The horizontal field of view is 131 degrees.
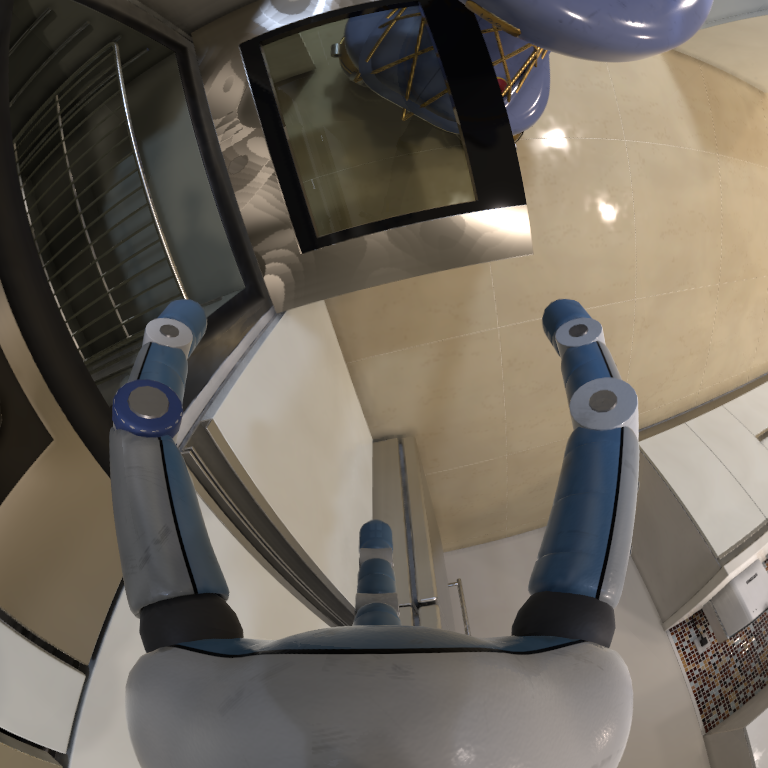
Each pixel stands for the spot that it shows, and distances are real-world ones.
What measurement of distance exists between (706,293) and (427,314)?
1305 mm

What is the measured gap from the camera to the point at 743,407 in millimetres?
1066

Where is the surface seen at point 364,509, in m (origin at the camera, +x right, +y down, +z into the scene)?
(-0.050, 0.320, 0.818)

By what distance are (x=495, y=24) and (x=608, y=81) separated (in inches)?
39.21

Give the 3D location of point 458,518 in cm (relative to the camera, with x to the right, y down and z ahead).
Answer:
(37.2, 67.1, 156.0)

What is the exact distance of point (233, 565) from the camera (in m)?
0.27

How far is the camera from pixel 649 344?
1090mm

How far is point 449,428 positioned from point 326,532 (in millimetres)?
818

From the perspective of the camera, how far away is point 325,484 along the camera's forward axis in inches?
23.19

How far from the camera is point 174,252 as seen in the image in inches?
17.73

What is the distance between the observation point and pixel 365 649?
0.03 metres

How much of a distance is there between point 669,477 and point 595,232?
1023 mm

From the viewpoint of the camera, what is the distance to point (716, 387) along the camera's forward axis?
4.000 ft

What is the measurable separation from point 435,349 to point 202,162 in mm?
869

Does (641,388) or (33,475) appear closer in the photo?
(33,475)

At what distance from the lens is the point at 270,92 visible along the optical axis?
1.228ft

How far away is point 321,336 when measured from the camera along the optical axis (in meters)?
0.81

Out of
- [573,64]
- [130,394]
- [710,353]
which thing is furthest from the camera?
[710,353]

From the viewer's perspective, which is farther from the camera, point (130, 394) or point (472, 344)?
point (472, 344)

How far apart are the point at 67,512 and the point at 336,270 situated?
0.50 metres

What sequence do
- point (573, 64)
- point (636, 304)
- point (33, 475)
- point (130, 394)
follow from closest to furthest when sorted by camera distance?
1. point (130, 394)
2. point (33, 475)
3. point (573, 64)
4. point (636, 304)

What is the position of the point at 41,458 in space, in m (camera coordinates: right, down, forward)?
(-0.190, 0.041, 0.113)

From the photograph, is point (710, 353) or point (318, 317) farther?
point (710, 353)
